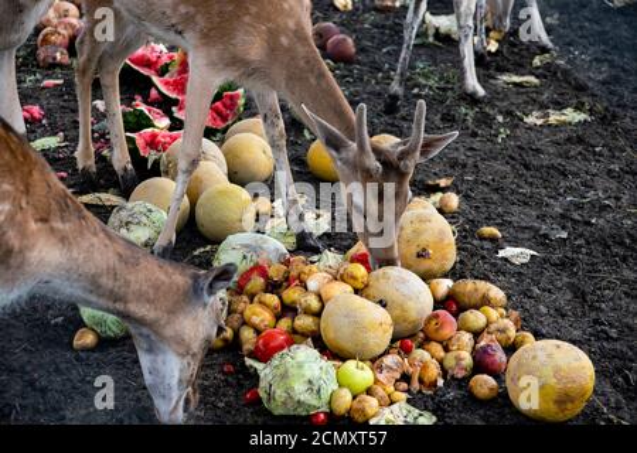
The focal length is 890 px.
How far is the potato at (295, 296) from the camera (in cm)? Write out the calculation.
Edge pixels: (281, 293), (305, 293)
Real size ≈ 15.8 cm
Size in the image = 305 − 281 = 24 px
Depth = focal length × real size / size in the image = 890 × 15.8 / 24 = 585.9 cm
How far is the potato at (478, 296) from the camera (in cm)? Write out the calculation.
Edge pixels: (449, 295), (505, 293)
Real size ≈ 36.7 cm
Size in the image = √((505 − 449)² + (295 − 293)²) = 56 px
Depth = focal length × real size / size in the image = 890 × 36.7 / 56 = 583.3 cm
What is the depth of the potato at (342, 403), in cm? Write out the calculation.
Edge pixels: (341, 387), (341, 416)
Real size ≈ 16.4 cm
Size in the image = 416 − 387 = 29 px
Depth = focal length × real size / size in the image = 890 × 16.4 / 29 = 503.3 cm
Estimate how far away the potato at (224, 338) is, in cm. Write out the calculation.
Edge pixels: (230, 327), (214, 349)
Real size ≈ 17.3 cm
Size in the image = √((230 − 214)² + (349 − 327)²) = 27 px
Depth = focal length × real size / size in the image = 890 × 17.3 / 27 = 570.3 cm
